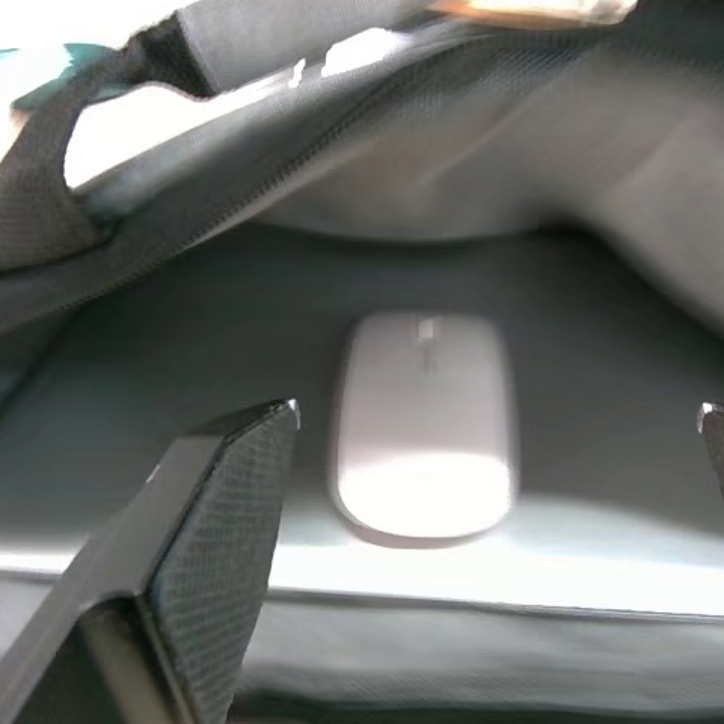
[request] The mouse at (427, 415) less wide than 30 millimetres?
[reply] no
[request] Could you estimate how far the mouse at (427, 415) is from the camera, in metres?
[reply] around 0.210 metres
